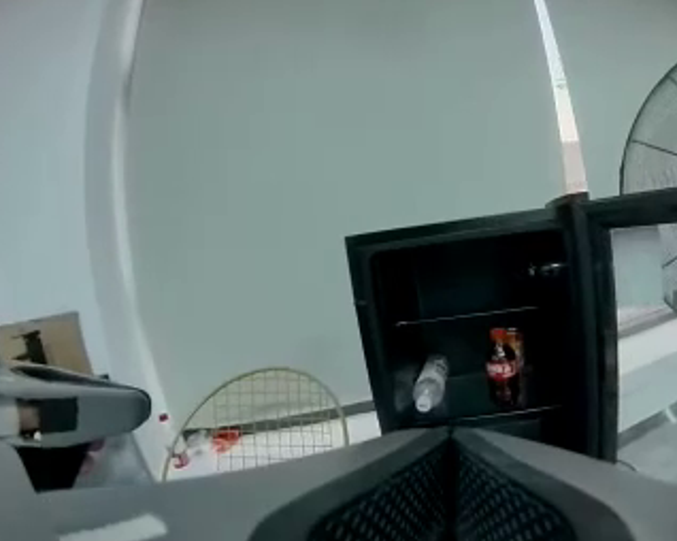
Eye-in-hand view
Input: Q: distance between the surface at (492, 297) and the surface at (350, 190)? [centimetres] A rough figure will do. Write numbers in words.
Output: Sixty-four centimetres.
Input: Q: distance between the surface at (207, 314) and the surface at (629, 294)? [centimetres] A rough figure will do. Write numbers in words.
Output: One hundred twenty-two centimetres.
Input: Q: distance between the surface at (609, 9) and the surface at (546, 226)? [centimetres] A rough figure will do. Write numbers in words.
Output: One hundred sixty-five centimetres.
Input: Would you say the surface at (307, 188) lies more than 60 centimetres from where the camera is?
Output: Yes.
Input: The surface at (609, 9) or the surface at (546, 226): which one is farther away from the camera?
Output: The surface at (609, 9).
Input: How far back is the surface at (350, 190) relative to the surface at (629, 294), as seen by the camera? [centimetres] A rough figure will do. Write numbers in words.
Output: Eighty centimetres.
